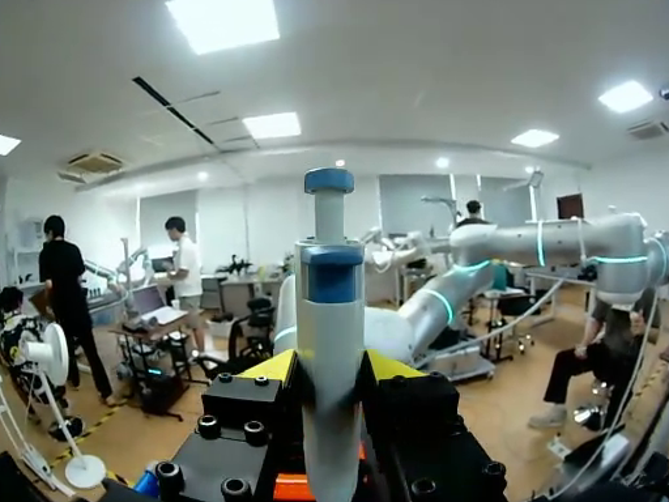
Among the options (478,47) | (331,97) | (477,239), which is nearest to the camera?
(477,239)

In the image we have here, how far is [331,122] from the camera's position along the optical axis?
118.94 inches

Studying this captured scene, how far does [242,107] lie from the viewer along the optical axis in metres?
2.393

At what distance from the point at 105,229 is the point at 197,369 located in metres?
3.916

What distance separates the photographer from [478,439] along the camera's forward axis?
4.185 ft

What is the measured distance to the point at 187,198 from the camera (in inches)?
201.80

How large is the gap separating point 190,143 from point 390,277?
4.168 metres

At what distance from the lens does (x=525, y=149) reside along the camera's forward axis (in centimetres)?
376.2

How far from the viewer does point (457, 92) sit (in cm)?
223.1

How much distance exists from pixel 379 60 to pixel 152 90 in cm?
187.7

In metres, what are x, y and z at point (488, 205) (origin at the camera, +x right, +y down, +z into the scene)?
(3.375, -0.977, 5.386)

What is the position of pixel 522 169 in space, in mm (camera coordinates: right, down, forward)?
(3903, -1676, 4630)

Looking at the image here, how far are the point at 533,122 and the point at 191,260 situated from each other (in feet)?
14.563

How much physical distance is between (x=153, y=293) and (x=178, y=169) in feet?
7.890

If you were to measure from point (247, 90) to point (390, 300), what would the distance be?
442.1 cm

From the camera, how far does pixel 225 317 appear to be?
374.1 cm

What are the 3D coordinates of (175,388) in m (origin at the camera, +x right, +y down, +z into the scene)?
(-1.417, 1.249, 1.975)

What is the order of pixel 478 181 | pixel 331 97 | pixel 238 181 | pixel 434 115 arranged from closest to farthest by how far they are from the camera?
pixel 331 97 < pixel 434 115 < pixel 238 181 < pixel 478 181

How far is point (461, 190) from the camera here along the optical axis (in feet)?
17.749

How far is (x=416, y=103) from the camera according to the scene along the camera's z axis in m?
2.570

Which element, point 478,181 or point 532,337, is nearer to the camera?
point 532,337

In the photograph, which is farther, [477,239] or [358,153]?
[358,153]

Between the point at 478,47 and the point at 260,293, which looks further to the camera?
the point at 260,293
